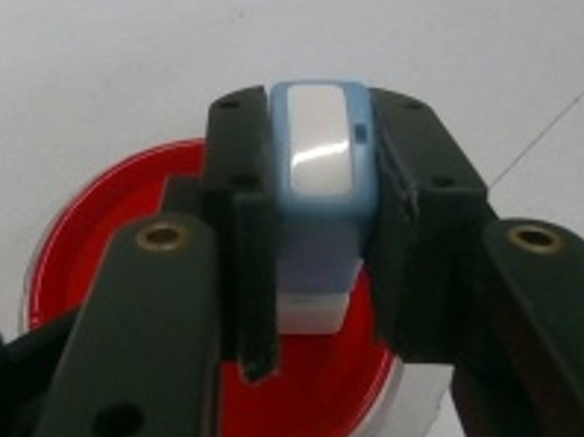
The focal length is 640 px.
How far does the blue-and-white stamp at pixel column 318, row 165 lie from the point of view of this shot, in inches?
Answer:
3.8 inches
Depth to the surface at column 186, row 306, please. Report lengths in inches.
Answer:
2.6 inches
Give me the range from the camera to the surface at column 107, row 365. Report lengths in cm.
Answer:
5.8 centimeters
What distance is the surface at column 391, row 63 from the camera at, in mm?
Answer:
186 millimeters
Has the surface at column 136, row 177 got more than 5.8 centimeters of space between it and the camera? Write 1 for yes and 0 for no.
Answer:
1
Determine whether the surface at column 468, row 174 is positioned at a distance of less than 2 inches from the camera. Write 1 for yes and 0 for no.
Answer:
0
